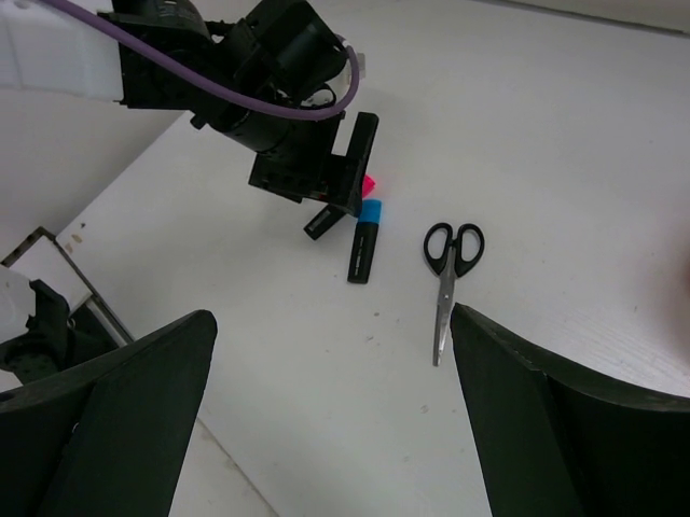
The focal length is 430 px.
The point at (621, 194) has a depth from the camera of 43.5 centimetres.
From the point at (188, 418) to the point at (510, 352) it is 9.1 centimetres.
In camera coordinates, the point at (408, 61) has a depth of 63.0 centimetres.
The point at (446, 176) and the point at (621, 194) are 18.3 centimetres apart.
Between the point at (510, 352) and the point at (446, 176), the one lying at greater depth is the point at (446, 176).
